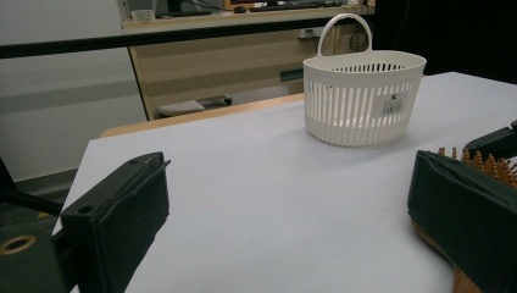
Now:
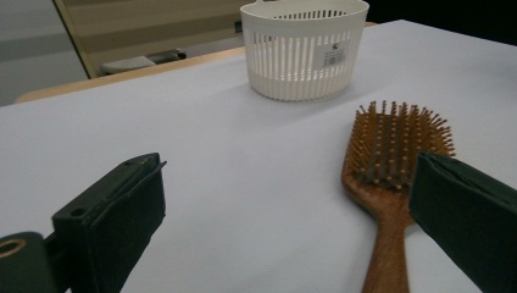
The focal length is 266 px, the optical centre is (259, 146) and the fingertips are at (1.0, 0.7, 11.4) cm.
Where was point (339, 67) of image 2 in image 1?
[397, 116]
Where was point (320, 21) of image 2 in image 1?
[380, 73]
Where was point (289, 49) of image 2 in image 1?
[348, 98]
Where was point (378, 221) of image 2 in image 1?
[454, 265]
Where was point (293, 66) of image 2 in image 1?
[351, 113]
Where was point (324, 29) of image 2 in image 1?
[384, 81]
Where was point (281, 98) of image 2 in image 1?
[337, 143]
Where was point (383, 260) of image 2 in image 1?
out of view
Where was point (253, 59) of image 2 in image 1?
[311, 106]
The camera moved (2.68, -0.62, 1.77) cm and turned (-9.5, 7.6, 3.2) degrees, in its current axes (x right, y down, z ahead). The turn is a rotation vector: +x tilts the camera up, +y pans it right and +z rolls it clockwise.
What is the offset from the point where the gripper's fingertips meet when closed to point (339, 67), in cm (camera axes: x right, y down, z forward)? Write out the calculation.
Same point in image 1: (397, 116)
Lens distortion: small
Without the rotation = (397, 116) rotated by (9.5, -7.6, -3.2) degrees = (356, 66)
Disparity in x = 356 − 339 = 17 px
Pixels from centre = 356 − 259 = 97 px
Depth = (focal length × move right − pixels from centre × move ahead) / disparity = (266 × 2.68 − 97 × 1.77) / 17 = (712.88 − 171.69) / 17 = 541.19 / 17 = 31.8 cm
Right of the camera = (x − centre x) × depth / focal length = (339 − 259) × 31.8 / 266 = 9.6 cm
Down from the camera = (y − centre y) × depth / focal length = (67 − 146) × 31.8 / 266 = -9.4 cm
From the fingertips = (right, down, depth) − fingertips = (9.6, -9.4, 31.8) − (1.0, 0.7, 11.4) = (8.6, -10.1, 20.4) cm
Between the fingers? no
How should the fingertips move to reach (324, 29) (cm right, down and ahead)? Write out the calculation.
Same point in image 1: (384, 81)
Lens distortion: small
Without the rotation = (384, 81) rotated by (9.5, -7.6, -3.2) degrees = (344, 30)
Disparity in x = 344 − 324 = 20 px
Pixels from centre = 344 − 259 = 85 px
Depth = (focal length × move right − pixels from centre × move ahead) / disparity = (266 × 2.68 − 85 × 1.77) / 20 = (712.88 − 150.45) / 20 = 562.43 / 20 = 28.1 cm
Right of the camera = (x − centre x) × depth / focal length = (324 − 259) × 28.1 / 266 = 6.9 cm
Down from the camera = (y − centre y) × depth / focal length = (29 − 146) × 28.1 / 266 = -12.4 cm
From the fingertips = (right, down, depth) − fingertips = (6.9, -12.4, 28.1) − (1.0, 0.7, 11.4) = (5.9, -13.1, 16.7) cm
Between the fingers? no
